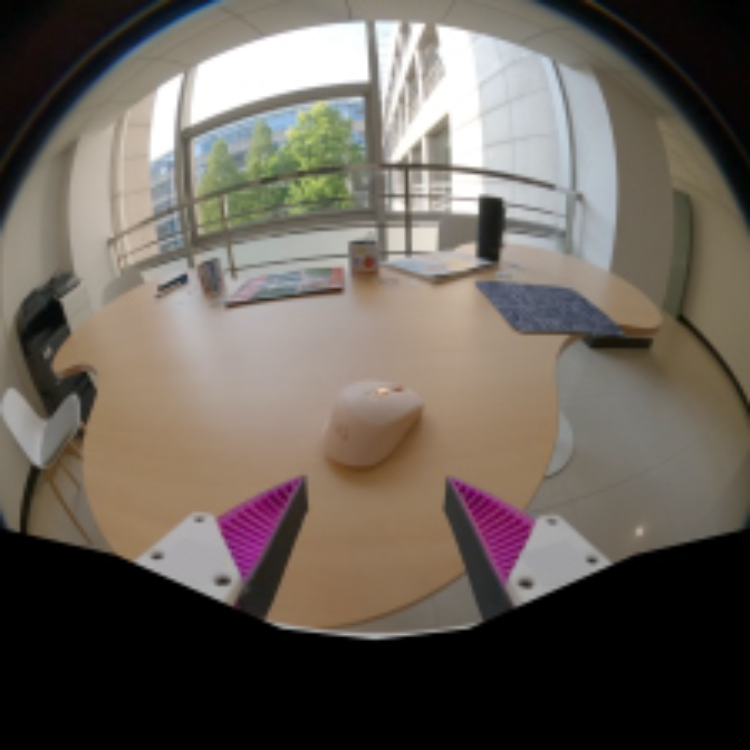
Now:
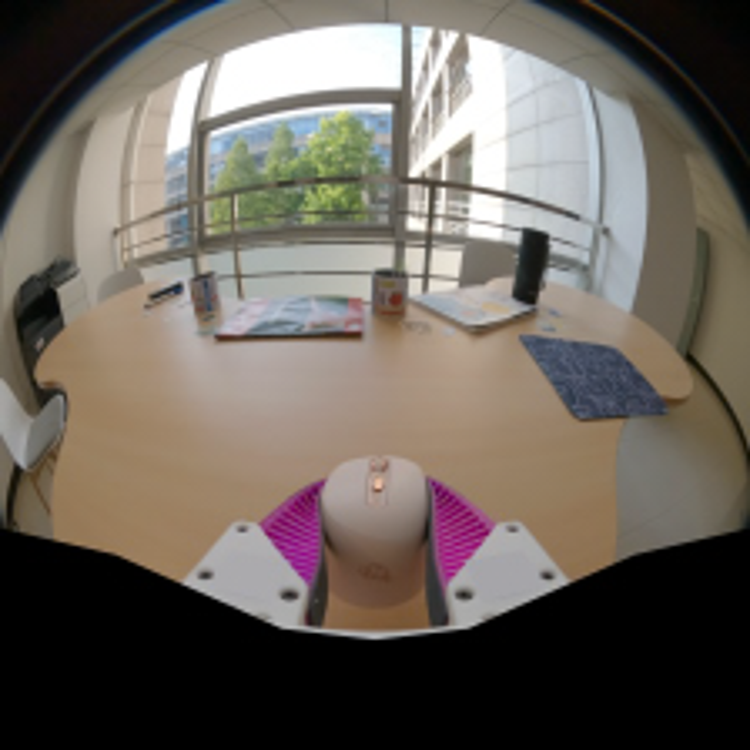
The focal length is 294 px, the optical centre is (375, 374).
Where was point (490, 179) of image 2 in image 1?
[468, 157]
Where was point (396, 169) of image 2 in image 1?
[373, 155]
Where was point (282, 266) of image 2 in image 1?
[273, 256]
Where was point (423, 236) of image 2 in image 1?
[402, 216]
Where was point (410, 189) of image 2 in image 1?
[386, 173]
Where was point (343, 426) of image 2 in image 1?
[327, 343]
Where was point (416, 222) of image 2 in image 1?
[395, 204]
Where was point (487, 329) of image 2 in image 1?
[447, 279]
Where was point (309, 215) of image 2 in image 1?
[295, 208]
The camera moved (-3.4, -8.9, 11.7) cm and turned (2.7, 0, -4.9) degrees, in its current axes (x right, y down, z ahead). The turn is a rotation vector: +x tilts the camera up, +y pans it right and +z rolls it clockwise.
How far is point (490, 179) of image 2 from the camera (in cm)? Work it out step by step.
Match in image 1: (468, 157)
Lens distortion: too large to triangulate
Depth ≈ 174.1 cm
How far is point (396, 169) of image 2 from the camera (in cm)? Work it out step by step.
Match in image 1: (373, 155)
Lens distortion: too large to triangulate
Depth ≈ 149.0 cm
